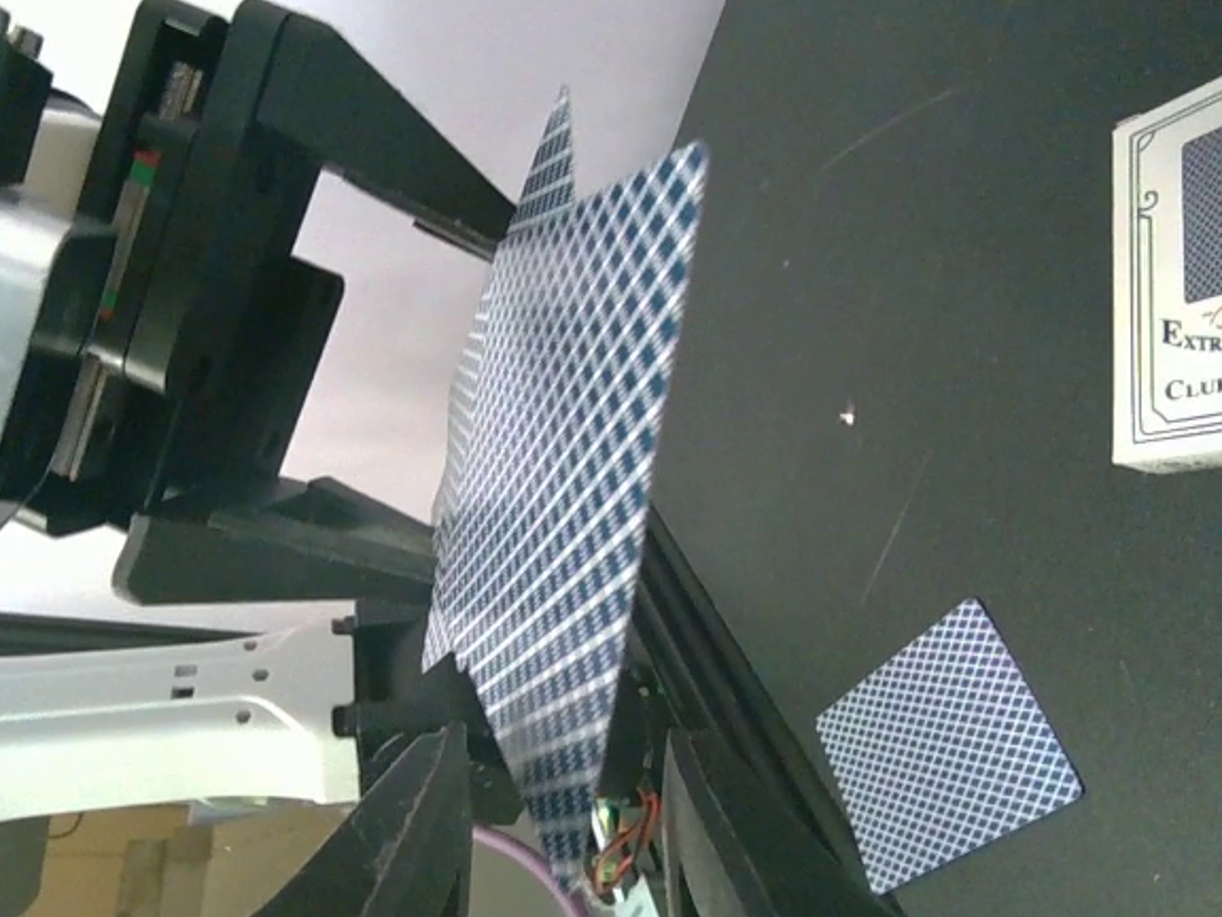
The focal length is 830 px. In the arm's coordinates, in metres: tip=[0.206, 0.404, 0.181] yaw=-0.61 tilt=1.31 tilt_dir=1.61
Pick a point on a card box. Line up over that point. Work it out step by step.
Card box: pixel (1172, 291)
Going straight down, the gripper lands: right of the image
Error right in the image ≈ 0.006 m (measured in the arm's xy plane; from this camera angle, the point appears left of the landing spot)
Error up in the image ≈ 0.112 m
Image right, in the arm's axes = (cos(yaw), sin(yaw)) = (cos(-0.61), sin(-0.61)) = (0.820, -0.573)
Image up, in the arm's axes = (-sin(yaw), cos(yaw)) = (0.573, 0.820)
Move = error right × image right + error up × image up = 0.006 × (0.820, -0.573) + 0.112 × (0.573, 0.820) = (0.069, 0.088) m
New position = tip + move = (0.206, 0.404) + (0.069, 0.088) = (0.275, 0.492) m
Distance to move = √(0.069² + 0.088²) = 0.112 m
Lined up before moving (within 0.02 m)? 0.112 ≥ 0.02, so no
